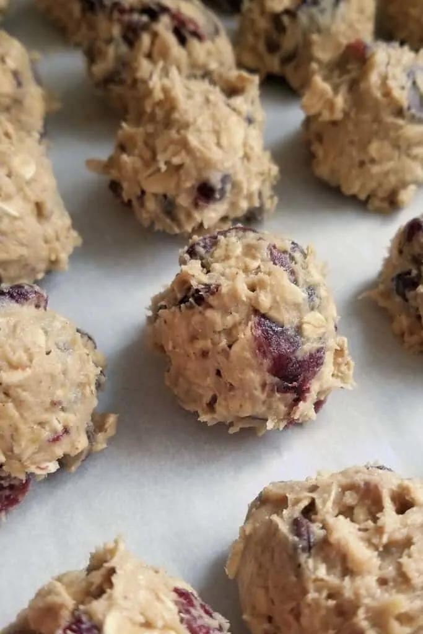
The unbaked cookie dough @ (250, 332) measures 4.0 cm across.
